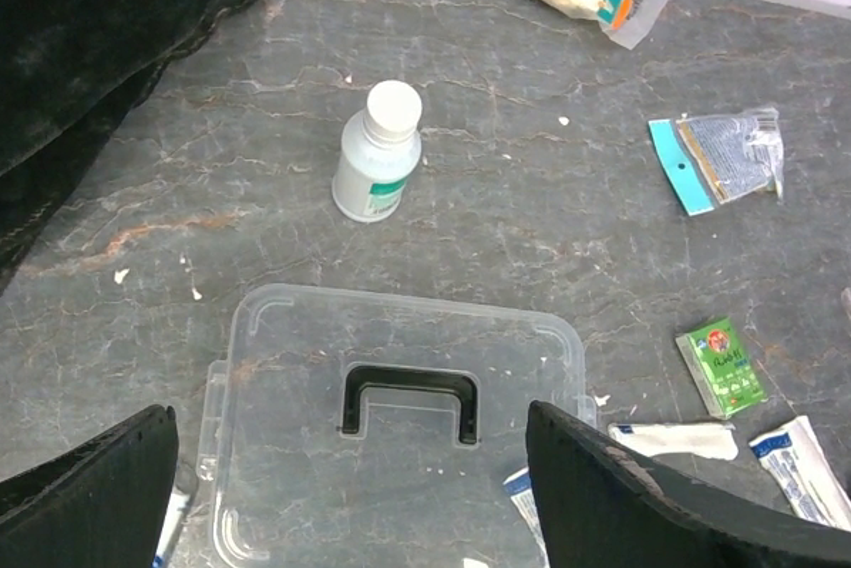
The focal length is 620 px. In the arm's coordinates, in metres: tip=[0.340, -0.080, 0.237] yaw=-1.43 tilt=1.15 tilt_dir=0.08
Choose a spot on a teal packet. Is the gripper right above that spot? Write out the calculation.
Teal packet: at (717, 148)
Going straight down, the gripper lands at: (303, 472)
Offset right in the picture ≈ 0.292 m
Offset up in the picture ≈ 0.226 m
Picture right, in the arm's axes = (cos(yaw), sin(yaw)) = (cos(-1.43), sin(-1.43)) = (0.140, -0.990)
Picture up, in the arm's axes = (-sin(yaw), cos(yaw)) = (0.990, 0.140)
Move = offset right × picture right + offset up × picture up = 0.292 × (0.140, -0.990) + 0.226 × (0.990, 0.140) = (0.265, -0.257) m
New position = tip + move = (0.340, -0.080) + (0.265, -0.257) = (0.605, -0.337) m
Length of the move = √(0.265² + (-0.257)²) = 0.369 m
Lined up (within 0.02 m)? 0.369 ≥ 0.02, so no
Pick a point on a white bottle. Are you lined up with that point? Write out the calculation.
White bottle: at (383, 144)
Going straight down, the gripper lands at: (303, 472)
Offset right in the picture ≈ 0.036 m
Offset up in the picture ≈ 0.167 m
Picture right, in the arm's axes = (cos(yaw), sin(yaw)) = (cos(-1.43), sin(-1.43)) = (0.140, -0.990)
Picture up, in the arm's axes = (-sin(yaw), cos(yaw)) = (0.990, 0.140)
Move = offset right × picture right + offset up × picture up = 0.036 × (0.140, -0.990) + 0.167 × (0.990, 0.140) = (0.170, -0.012) m
New position = tip + move = (0.340, -0.080) + (0.170, -0.012) = (0.510, -0.092) m
Length of the move = √(0.170² + (-0.012)²) = 0.170 m
Lined up (within 0.02 m)? 0.170 ≥ 0.02, so no
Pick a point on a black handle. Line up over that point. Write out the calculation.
Black handle: at (366, 376)
Going straight down, the gripper lands at: (303, 472)
Offset right in the picture ≈ 0.034 m
Offset up in the picture ≈ 0.053 m
Picture right, in the arm's axes = (cos(yaw), sin(yaw)) = (cos(-1.43), sin(-1.43)) = (0.140, -0.990)
Picture up, in the arm's axes = (-sin(yaw), cos(yaw)) = (0.990, 0.140)
Move = offset right × picture right + offset up × picture up = 0.034 × (0.140, -0.990) + 0.053 × (0.990, 0.140) = (0.057, -0.026) m
New position = tip + move = (0.340, -0.080) + (0.057, -0.026) = (0.397, -0.106) m
Length of the move = √(0.057² + (-0.026)²) = 0.063 m
Lined up already (within 0.02 m)? 0.063 ≥ 0.02, so no
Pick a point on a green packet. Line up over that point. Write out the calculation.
Green packet: at (713, 353)
Going straight down, the gripper lands at: (303, 472)
Offset right in the picture ≈ 0.263 m
Offset up in the picture ≈ 0.074 m
Picture right, in the arm's axes = (cos(yaw), sin(yaw)) = (cos(-1.43), sin(-1.43)) = (0.140, -0.990)
Picture up, in the arm's axes = (-sin(yaw), cos(yaw)) = (0.990, 0.140)
Move = offset right × picture right + offset up × picture up = 0.263 × (0.140, -0.990) + 0.074 × (0.990, 0.140) = (0.110, -0.250) m
New position = tip + move = (0.340, -0.080) + (0.110, -0.250) = (0.450, -0.330) m
Length of the move = √(0.110² + (-0.250)²) = 0.273 m
Lined up already (within 0.02 m)? 0.273 ≥ 0.02, so no
